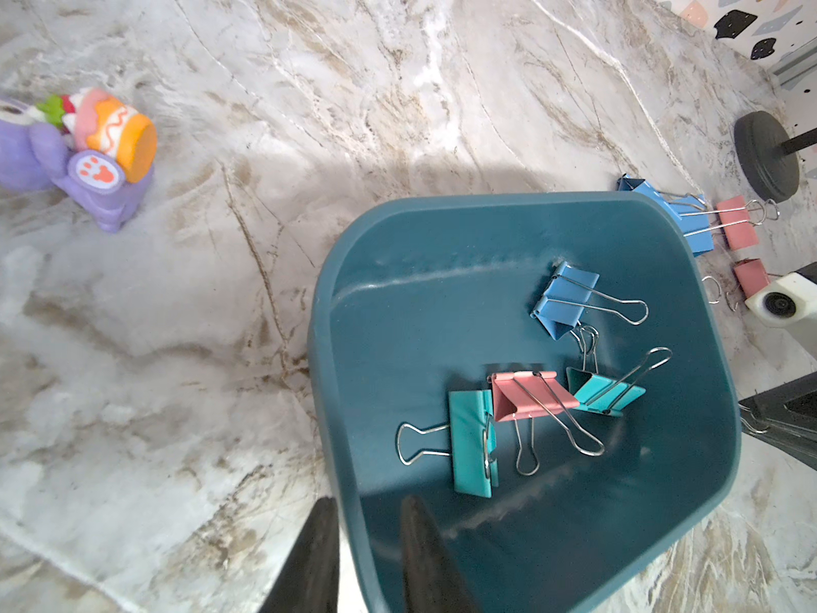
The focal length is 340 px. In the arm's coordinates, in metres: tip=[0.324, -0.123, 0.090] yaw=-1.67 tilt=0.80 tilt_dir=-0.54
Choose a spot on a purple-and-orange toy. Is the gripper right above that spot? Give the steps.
Purple-and-orange toy: at (47, 143)
Spot straight below the gripper: (367, 507)
Offset right in the image ≈ -0.101 m
Offset up in the image ≈ 0.108 m
Image right, in the arm's axes = (cos(yaw), sin(yaw)) = (cos(-1.67), sin(-1.67)) = (-0.099, -0.995)
Image up, in the arm's axes = (-sin(yaw), cos(yaw)) = (0.995, -0.099)
Move = offset right * image right + offset up * image up = -0.101 * (-0.099, -0.995) + 0.108 * (0.995, -0.099) = (0.117, 0.090) m
Goal = tip + move = (0.324, -0.123) + (0.117, 0.090) = (0.441, -0.033) m
Length of the move = sqrt(0.117^2 + 0.090^2) = 0.148 m
Lined up (within 0.02 m)? 0.148 >= 0.02, so no
